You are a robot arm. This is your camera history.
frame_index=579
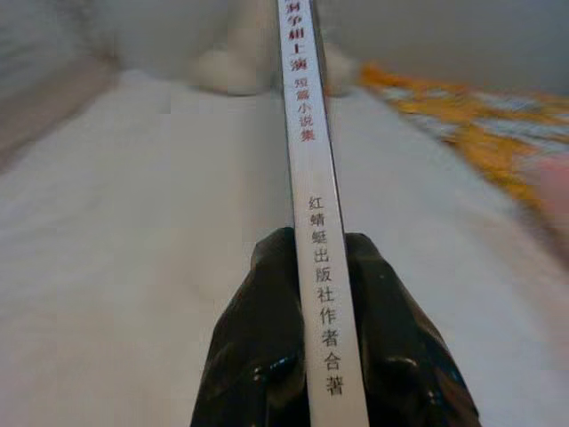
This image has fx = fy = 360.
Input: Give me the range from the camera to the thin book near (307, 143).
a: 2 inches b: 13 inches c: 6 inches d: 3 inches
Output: d
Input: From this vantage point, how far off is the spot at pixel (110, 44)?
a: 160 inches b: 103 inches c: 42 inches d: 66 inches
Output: c
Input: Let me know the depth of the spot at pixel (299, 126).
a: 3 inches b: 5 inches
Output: a
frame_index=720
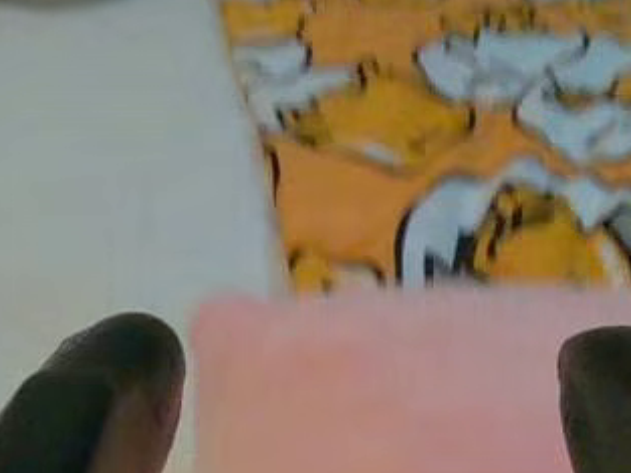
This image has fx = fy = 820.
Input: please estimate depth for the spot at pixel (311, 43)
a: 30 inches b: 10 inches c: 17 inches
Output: a
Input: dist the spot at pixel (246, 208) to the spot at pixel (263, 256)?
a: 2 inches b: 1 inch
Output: a
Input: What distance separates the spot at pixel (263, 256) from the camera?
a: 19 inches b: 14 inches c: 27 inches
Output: a
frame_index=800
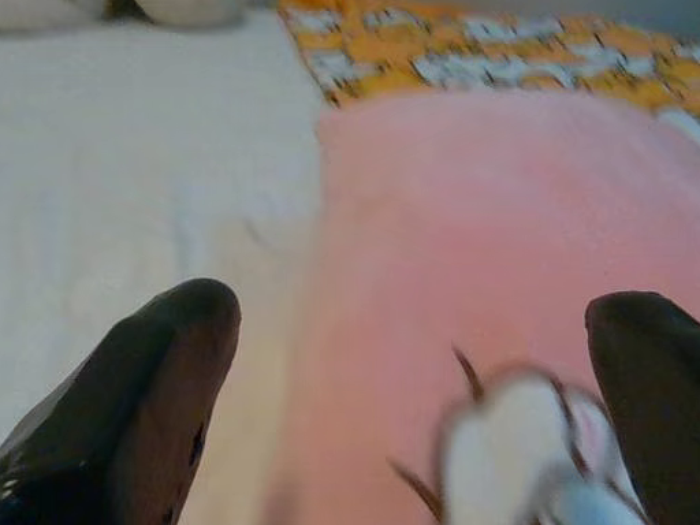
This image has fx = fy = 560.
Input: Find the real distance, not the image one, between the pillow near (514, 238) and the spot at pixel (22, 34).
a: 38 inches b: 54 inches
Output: a
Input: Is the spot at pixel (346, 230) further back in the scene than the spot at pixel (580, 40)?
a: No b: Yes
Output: a
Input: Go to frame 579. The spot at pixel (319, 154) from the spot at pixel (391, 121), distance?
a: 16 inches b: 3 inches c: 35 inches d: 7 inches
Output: c
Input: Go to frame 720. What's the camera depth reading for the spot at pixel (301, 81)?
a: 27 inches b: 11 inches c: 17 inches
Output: a
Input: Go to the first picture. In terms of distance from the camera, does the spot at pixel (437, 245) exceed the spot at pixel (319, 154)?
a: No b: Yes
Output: b
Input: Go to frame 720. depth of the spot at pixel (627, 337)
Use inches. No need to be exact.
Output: 4 inches
